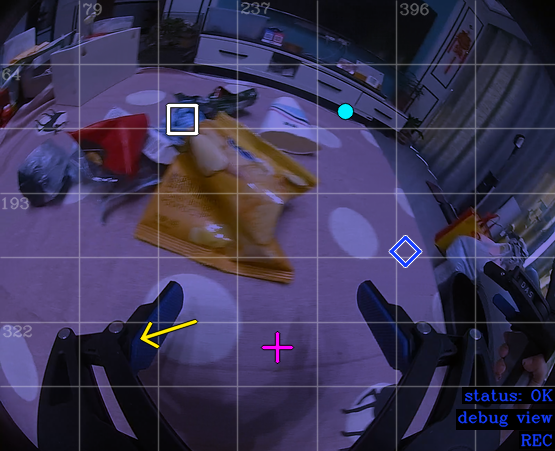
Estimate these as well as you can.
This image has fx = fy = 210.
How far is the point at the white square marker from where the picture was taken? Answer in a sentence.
It's about 194 mm away.
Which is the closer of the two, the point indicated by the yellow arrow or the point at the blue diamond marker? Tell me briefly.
The point indicated by the yellow arrow, I think.
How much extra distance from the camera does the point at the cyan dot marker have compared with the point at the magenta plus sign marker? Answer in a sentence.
That's about 1568 mm.
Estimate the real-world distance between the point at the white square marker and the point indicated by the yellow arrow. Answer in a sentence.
They're about 207 mm apart.
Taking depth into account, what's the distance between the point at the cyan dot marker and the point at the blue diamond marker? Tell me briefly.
Best guess: 1892 mm.
